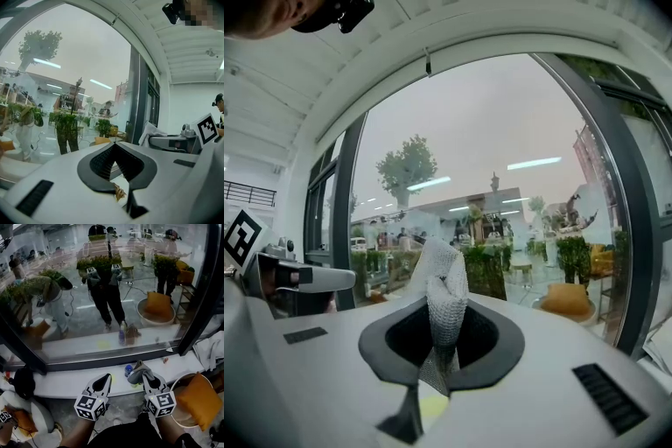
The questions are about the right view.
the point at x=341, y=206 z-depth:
76.7cm
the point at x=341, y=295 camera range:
67.0cm
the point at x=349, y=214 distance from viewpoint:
82.1cm
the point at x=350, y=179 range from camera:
84.6cm
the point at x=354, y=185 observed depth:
87.2cm
